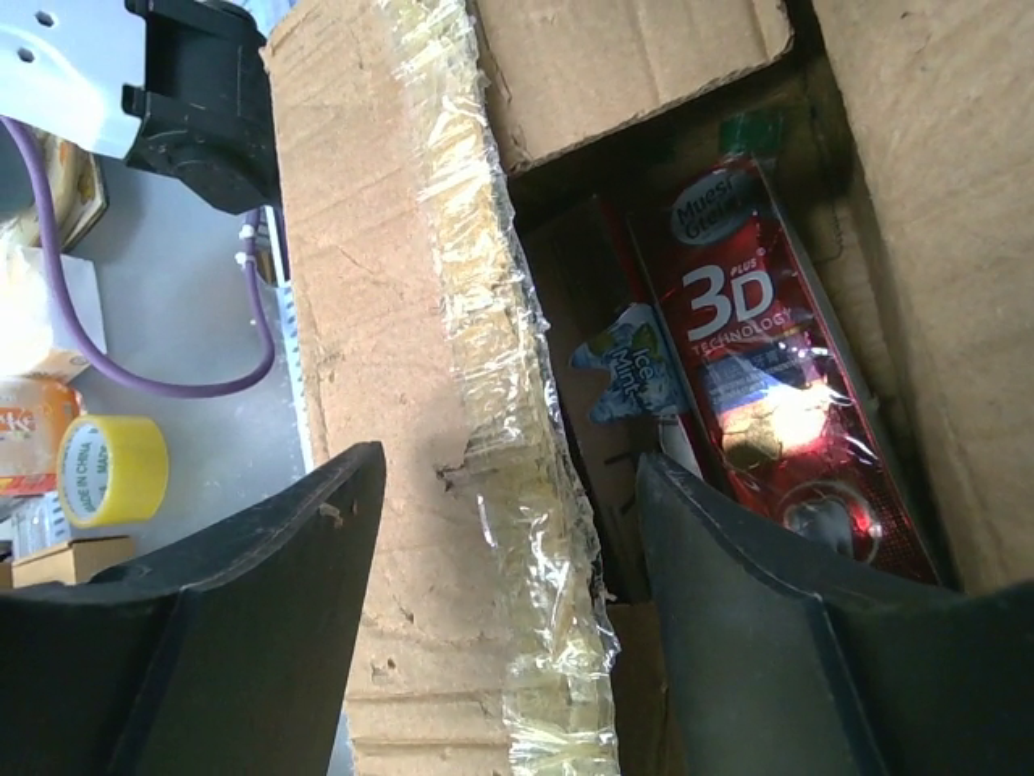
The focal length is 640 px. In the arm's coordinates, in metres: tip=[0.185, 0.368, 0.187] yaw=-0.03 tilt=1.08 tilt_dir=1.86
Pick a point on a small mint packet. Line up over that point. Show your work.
Small mint packet: pixel (622, 364)
Where the gripper would land: (507, 463)
Gap right in the picture ≈ -0.016 m (measured parallel to the ground, though from here the point appears right of the landing spot)
Gap up in the picture ≈ 0.043 m
Picture right, in the arm's axes = (cos(yaw), sin(yaw)) = (cos(-0.03), sin(-0.03)) = (1.000, -0.030)
Picture up, in the arm's axes = (-sin(yaw), cos(yaw)) = (0.030, 1.000)
Move = gap right * picture right + gap up * picture up = -0.016 * (1.000, -0.030) + 0.043 * (0.030, 1.000) = (-0.015, 0.043) m
Goal = tip + move = (0.185, 0.368) + (-0.015, 0.043) = (0.170, 0.411) m
Length of the move = sqrt((-0.015)^2 + 0.043^2) = 0.046 m
Lined up to begin with (within 0.02 m)? 0.046 >= 0.02, so no
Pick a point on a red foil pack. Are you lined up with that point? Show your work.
Red foil pack: pixel (760, 372)
Where the gripper would land: (507, 463)
Gap right in the picture ≈ 0.038 m
Gap up in the picture ≈ 0.035 m
Picture right, in the arm's axes = (cos(yaw), sin(yaw)) = (cos(-0.03), sin(-0.03)) = (1.000, -0.030)
Picture up, in the arm's axes = (-sin(yaw), cos(yaw)) = (0.030, 1.000)
Move = gap right * picture right + gap up * picture up = 0.038 * (1.000, -0.030) + 0.035 * (0.030, 1.000) = (0.039, 0.034) m
Goal = tip + move = (0.185, 0.368) + (0.039, 0.034) = (0.224, 0.402) m
Length of the move = sqrt(0.039^2 + 0.034^2) = 0.052 m
Lined up (within 0.02 m)? 0.052 >= 0.02, so no
